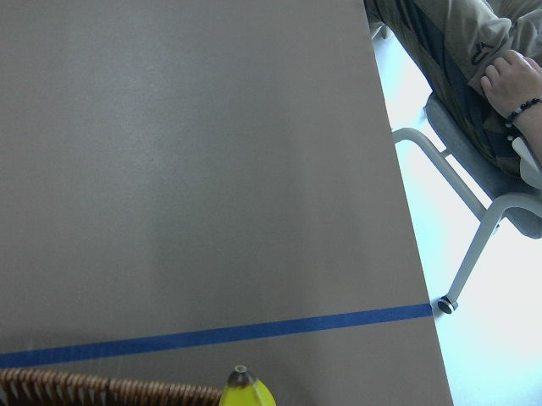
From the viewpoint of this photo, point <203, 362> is 28 centimetres away.
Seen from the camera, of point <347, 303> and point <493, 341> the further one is point <493, 341>.
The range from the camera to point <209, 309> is 29 centimetres.
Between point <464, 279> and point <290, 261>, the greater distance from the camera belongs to point <464, 279>.
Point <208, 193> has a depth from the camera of 32 centimetres.
